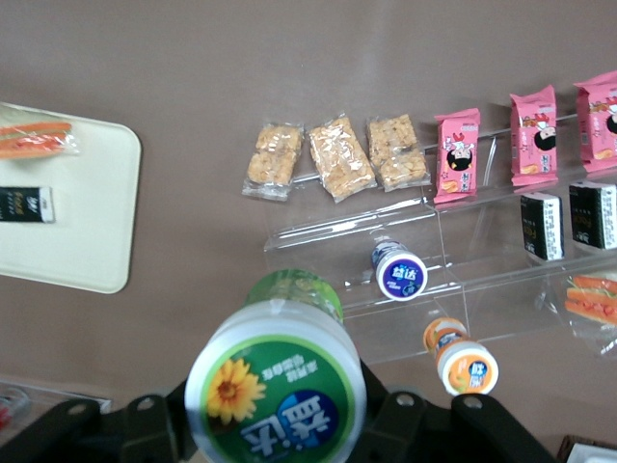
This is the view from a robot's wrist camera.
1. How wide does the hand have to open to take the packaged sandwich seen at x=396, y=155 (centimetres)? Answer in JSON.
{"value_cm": 7.1}
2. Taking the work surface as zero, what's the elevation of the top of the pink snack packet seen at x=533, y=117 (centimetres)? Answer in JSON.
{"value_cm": 6.4}
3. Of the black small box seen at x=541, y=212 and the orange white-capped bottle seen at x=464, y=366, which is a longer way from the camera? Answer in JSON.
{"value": "black small box"}
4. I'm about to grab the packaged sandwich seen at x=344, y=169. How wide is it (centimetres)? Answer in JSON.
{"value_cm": 6.9}
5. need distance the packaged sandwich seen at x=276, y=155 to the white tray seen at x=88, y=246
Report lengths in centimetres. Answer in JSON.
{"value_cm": 34.1}
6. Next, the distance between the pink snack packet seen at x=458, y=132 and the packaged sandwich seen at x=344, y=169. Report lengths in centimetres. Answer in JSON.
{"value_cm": 15.7}
